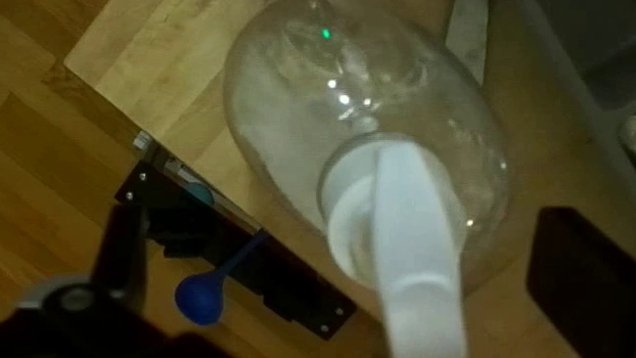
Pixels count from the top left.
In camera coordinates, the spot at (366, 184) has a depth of 15.7 cm.
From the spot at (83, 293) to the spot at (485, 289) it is 35.3 cm.
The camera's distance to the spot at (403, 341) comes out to 13.0 cm.
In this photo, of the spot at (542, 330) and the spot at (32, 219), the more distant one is the spot at (32, 219).
